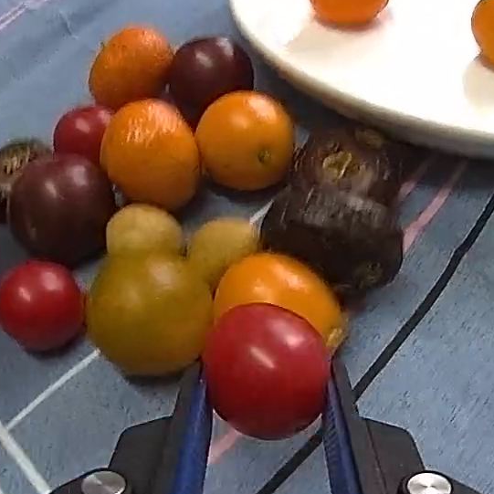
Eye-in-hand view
As the camera sees it, on which side, left or right, is the small orange fruit near (150, 150) free to be touched without a sideways swipe also catching the dark brown fruit near (63, 199)?
=> Right.
If this were one lens of a stereo pair, which would show the larger disparity between left and right images: the dark brown fruit near (63, 199) or the red tomato near (266, 364)?
=> The red tomato.
If the lens is focused on the small orange fruit near (150, 150), should I tell the photographer to turn the focus nearer or farther to sharpen the red tomato near (266, 364)?
=> Nearer.
Which direction, left or right as seen in the image, should the red tomato near (266, 364) be nudged to get it farther from the small orange fruit near (150, 150)?
=> Right.
To group a napkin with the dark brown fruit near (63, 199), which side of the photo, left or right, should it be placed on?
=> Left.
